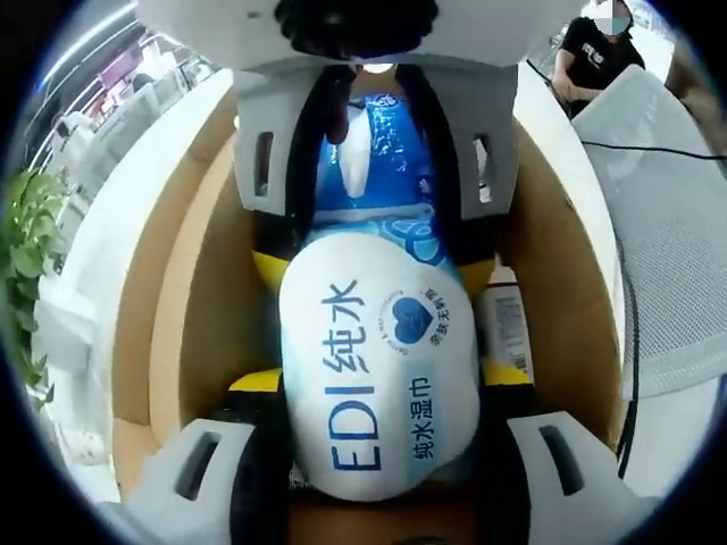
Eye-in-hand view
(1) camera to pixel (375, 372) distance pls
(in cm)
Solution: It's 7.8 centimetres away.
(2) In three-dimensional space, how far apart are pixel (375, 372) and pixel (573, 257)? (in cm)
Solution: About 9.6 centimetres, straight-line.
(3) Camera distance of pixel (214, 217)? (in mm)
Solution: The depth is 84 millimetres.
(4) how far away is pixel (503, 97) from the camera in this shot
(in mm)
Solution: Around 55 millimetres.
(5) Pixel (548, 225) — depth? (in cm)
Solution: The depth is 9.7 centimetres.
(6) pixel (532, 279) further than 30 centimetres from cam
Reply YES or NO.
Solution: NO
